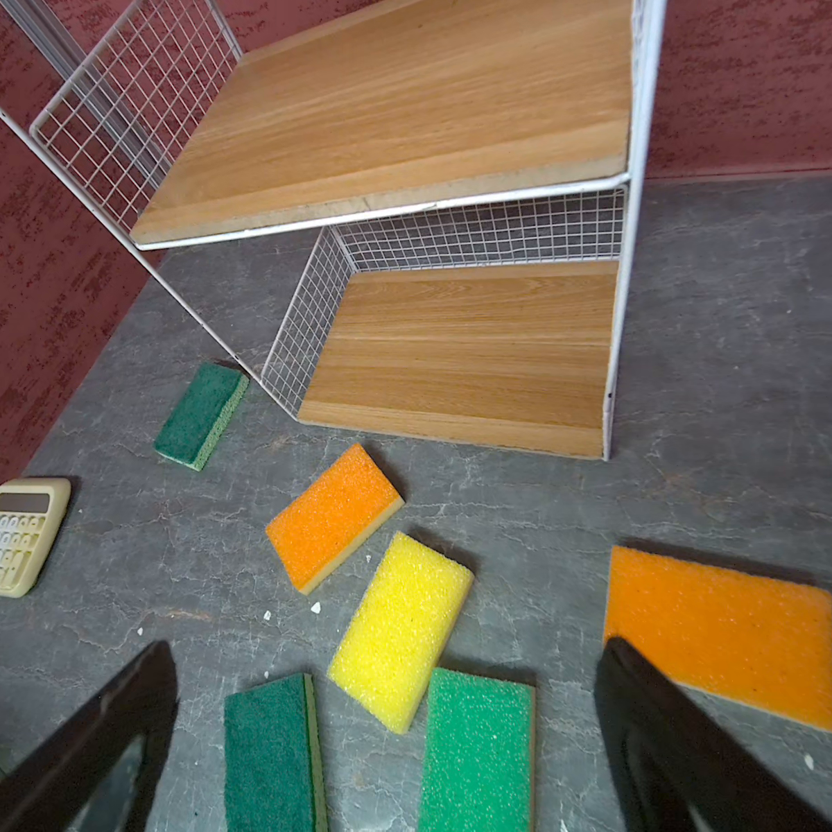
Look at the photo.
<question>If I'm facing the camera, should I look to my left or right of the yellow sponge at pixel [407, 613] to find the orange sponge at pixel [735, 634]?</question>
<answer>Left.</answer>
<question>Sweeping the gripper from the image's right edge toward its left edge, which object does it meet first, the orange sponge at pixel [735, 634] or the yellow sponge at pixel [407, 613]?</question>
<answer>The orange sponge.</answer>
